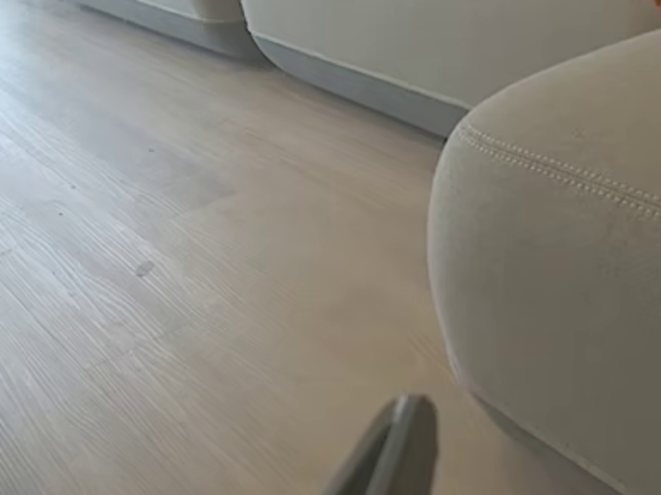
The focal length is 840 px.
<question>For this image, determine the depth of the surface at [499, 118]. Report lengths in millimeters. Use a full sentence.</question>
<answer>Along the camera's viewing axis, the surface at [499, 118] is 609 millimeters out.</answer>
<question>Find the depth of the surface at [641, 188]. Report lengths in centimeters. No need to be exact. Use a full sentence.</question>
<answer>Along the camera's viewing axis, the surface at [641, 188] is 49 centimeters out.</answer>
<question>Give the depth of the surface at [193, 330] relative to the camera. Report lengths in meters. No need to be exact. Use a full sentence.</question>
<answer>Relative to the camera, the surface at [193, 330] sits at a depth of 1.10 meters.</answer>
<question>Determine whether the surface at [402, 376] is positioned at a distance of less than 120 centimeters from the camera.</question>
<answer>yes</answer>
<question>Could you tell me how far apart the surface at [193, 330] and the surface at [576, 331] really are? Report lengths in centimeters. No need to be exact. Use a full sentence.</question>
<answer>The distance separating the surface at [193, 330] and the surface at [576, 331] is roughly 63 centimeters.</answer>
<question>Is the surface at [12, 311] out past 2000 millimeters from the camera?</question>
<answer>no</answer>
